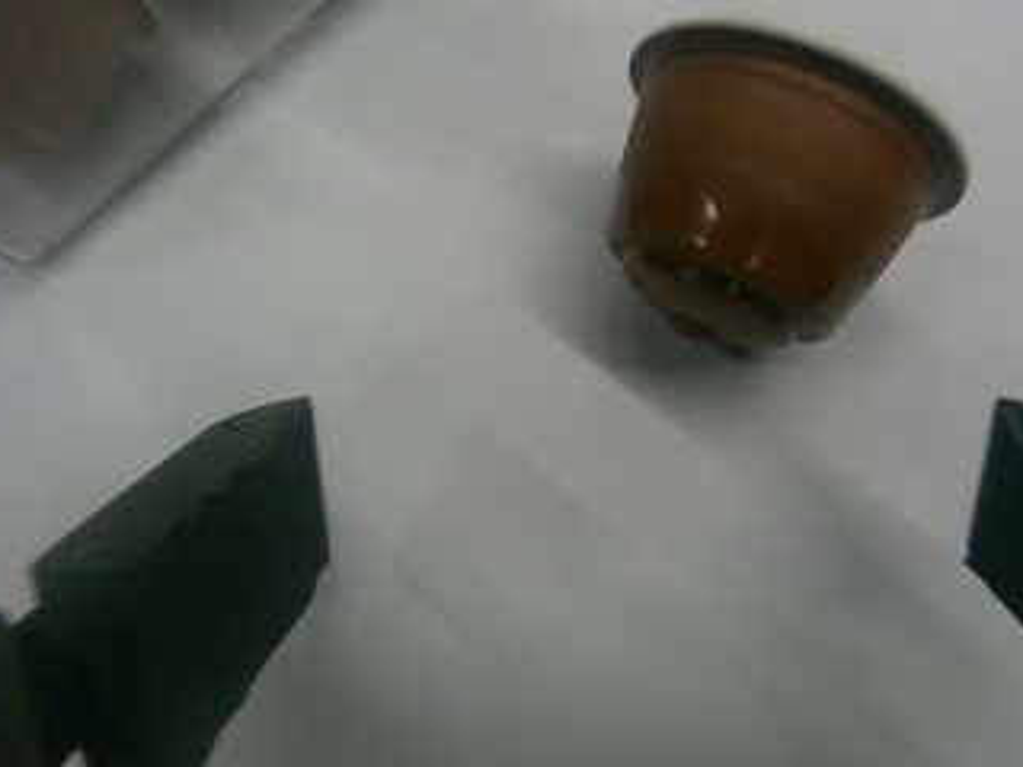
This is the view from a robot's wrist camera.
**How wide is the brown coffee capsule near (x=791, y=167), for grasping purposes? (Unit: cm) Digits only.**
4.9

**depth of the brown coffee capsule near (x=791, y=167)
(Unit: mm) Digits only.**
89

